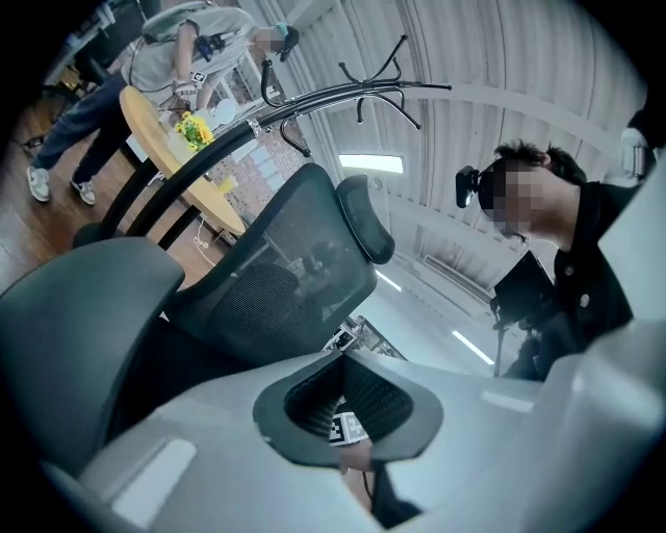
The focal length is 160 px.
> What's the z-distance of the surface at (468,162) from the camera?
1.20 m
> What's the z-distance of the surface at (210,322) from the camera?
0.29 m
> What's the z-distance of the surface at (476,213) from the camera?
1.50 m
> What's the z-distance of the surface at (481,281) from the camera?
2.00 m
